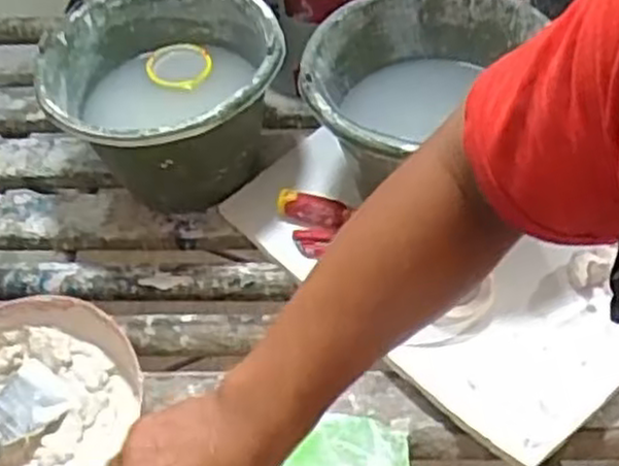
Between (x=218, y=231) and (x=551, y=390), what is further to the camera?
(x=218, y=231)

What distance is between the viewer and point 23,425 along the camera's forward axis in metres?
0.703

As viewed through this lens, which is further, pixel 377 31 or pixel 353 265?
pixel 377 31

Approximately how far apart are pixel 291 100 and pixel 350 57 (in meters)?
0.163

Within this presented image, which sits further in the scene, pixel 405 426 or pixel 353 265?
pixel 405 426

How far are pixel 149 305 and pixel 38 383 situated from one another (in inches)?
5.11

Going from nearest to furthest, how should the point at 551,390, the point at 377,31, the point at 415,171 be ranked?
the point at 415,171 → the point at 551,390 → the point at 377,31

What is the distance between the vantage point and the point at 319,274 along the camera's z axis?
1.624ft

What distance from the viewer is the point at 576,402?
0.676 m

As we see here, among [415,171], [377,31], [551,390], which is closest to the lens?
[415,171]

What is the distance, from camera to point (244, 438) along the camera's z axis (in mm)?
488

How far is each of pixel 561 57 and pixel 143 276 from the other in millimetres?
558

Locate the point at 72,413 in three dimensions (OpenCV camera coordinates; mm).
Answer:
(-212, 162, 723)

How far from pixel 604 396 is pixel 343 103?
14.62 inches

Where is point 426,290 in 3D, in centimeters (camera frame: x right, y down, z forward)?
(7.2, 3.5, 48.3)

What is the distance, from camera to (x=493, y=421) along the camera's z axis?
67.4 centimetres

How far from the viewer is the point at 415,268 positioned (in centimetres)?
48.0

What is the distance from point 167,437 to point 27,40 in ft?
2.502

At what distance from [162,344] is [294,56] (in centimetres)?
34.9

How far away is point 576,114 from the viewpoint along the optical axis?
1.133 feet

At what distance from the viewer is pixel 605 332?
2.321 ft

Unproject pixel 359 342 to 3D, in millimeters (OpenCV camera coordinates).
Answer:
(31, 67, 489)

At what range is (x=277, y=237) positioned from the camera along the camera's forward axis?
0.809 metres
